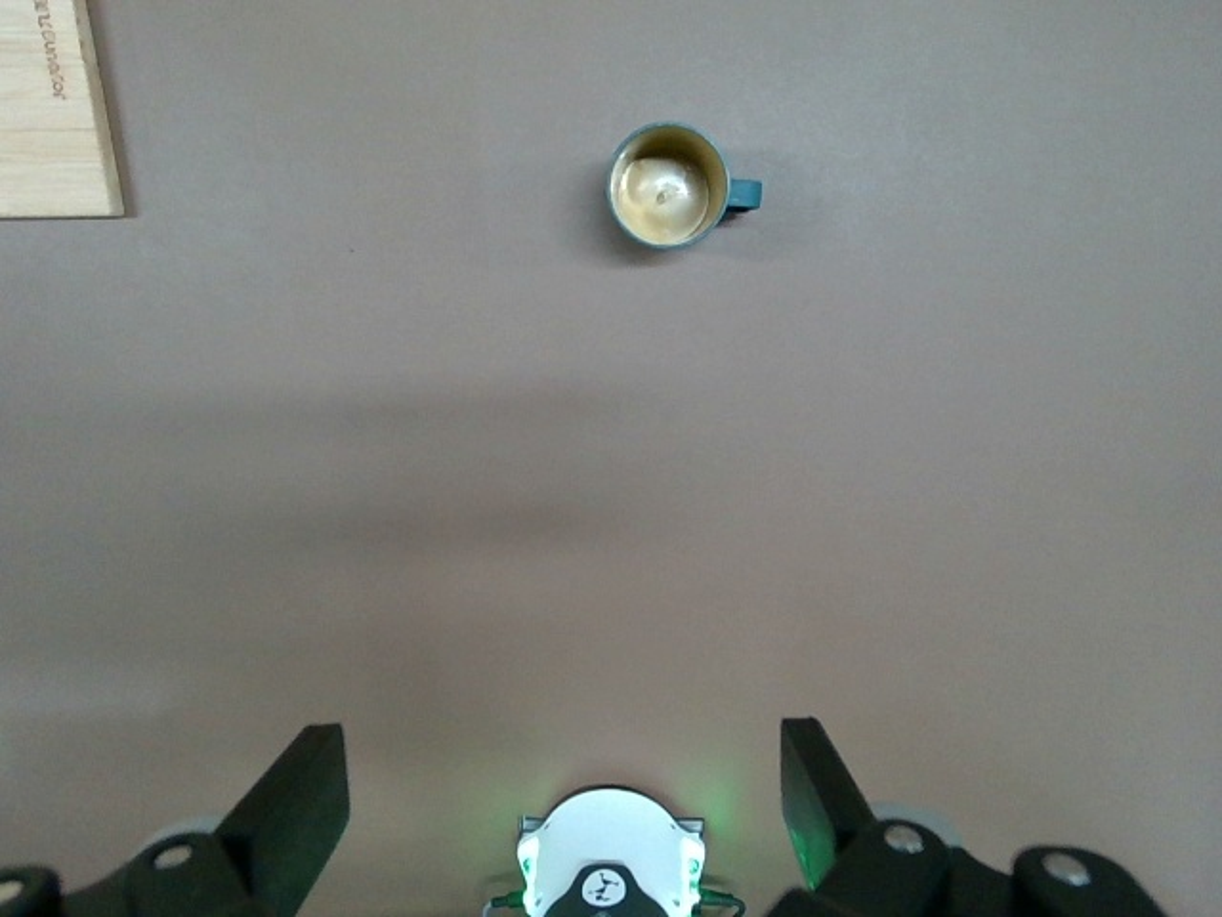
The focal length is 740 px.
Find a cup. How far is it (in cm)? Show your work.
Pixel: (673, 190)
Endpoints: (613, 214), (722, 155)
Size in the image = sqrt((722 - 613)**2 + (214 - 155)**2) = 124 px
True size ~ 9.1 cm
Depth = focal length * true size / size in the image = 740 * 9.1 / 124 = 54.3 cm
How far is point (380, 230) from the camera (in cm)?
60.0
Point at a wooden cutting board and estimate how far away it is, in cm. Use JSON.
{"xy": [58, 153], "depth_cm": 57.8}
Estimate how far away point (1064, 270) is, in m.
0.591
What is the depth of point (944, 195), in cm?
57.9
